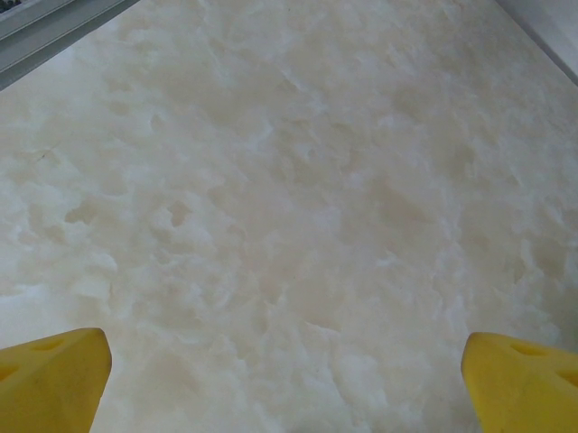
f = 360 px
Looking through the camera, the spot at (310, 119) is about 24.3 cm away.
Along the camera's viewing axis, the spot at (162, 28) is 22.2 cm out.
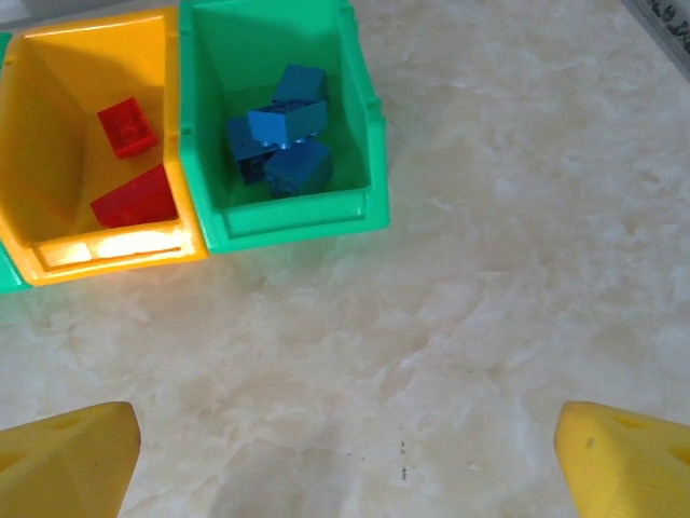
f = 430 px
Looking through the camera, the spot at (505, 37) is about 38.2 cm away.
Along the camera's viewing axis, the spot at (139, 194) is 29.3 cm out.
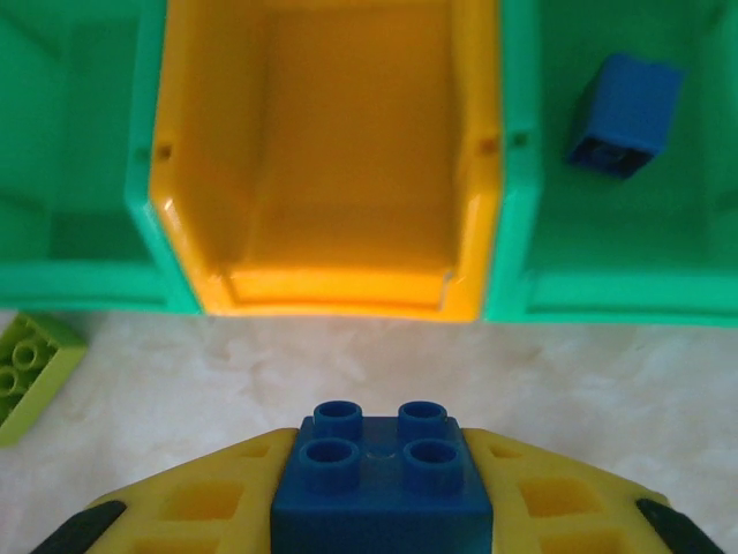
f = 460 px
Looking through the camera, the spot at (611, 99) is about 18.7 cm away.
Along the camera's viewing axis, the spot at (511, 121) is 14.6 cm out.
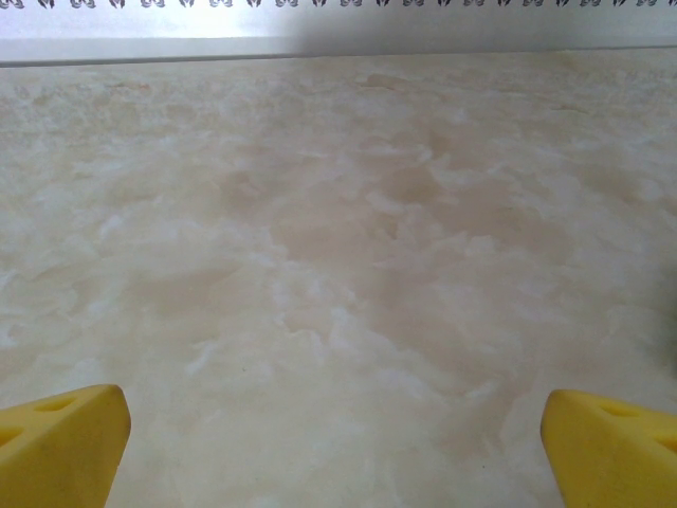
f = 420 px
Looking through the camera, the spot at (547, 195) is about 26.0 cm away.
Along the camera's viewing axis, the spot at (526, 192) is 26.1 cm out.
